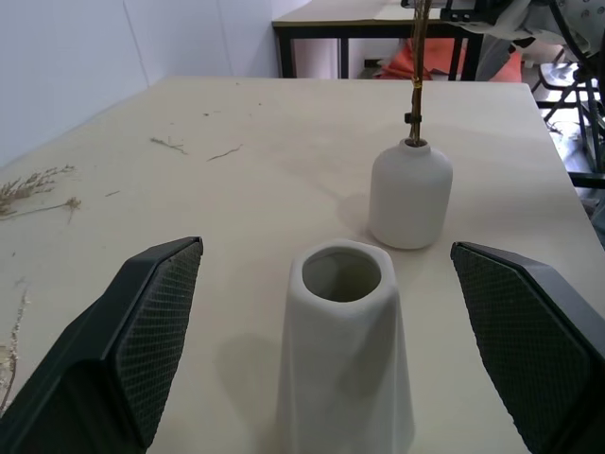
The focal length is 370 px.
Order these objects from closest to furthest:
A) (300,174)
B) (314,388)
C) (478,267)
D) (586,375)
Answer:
(586,375) → (478,267) → (314,388) → (300,174)

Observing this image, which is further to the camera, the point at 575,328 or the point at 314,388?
the point at 314,388

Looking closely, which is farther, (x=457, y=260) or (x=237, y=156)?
(x=237, y=156)

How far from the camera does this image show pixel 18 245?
358 millimetres

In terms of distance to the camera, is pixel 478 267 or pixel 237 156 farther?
pixel 237 156

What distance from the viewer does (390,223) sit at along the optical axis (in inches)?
12.12

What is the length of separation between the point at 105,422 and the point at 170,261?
3.2cm

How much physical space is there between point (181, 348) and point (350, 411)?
0.263 ft

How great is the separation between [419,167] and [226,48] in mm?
911

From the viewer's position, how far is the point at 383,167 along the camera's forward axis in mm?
295

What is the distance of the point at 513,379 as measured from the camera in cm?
7.4

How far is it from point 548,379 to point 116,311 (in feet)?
0.250

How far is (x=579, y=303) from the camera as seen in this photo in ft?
0.216

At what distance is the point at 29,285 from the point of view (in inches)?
12.15

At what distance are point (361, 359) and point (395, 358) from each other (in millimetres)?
20

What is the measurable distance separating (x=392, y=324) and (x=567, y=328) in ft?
0.241

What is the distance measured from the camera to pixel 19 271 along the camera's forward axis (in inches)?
12.77

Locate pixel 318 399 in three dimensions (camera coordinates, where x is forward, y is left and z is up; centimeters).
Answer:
(13.9, -0.6, -6.4)

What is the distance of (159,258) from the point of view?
0.079 metres

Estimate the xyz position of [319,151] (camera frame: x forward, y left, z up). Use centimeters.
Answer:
(48.7, -2.3, 10.0)

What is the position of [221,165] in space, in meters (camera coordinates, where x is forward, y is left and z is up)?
(0.472, 0.102, 0.080)

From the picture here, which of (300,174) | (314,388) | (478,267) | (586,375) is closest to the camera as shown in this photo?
(586,375)

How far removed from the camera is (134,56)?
2.481ft
